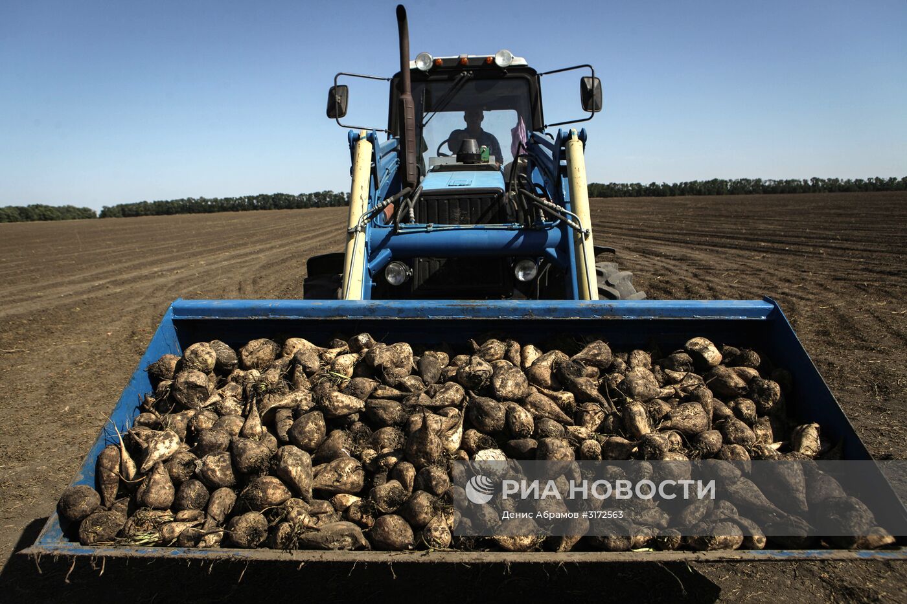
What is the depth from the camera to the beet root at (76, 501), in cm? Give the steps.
Opposite edges: (57, 503), (100, 503)
Actual size across the line of sight ≈ 18.2 cm
Size in pixels = 100 - 57 = 43 px
Focal length ≈ 630 px
Distance from the camera = focal length × actual size / size in pixels = 630 × 18.2 / 43 = 266.7 cm
